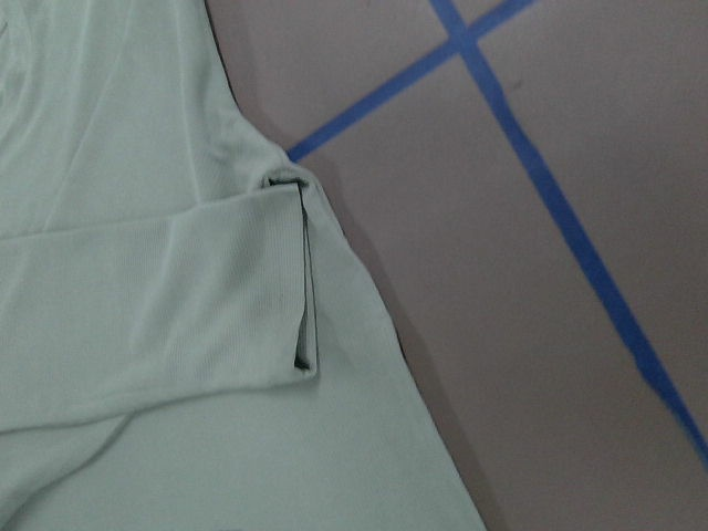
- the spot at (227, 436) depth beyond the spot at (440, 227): 2.0 inches
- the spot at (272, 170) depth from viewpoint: 11.7 inches
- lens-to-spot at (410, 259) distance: 10.9 inches
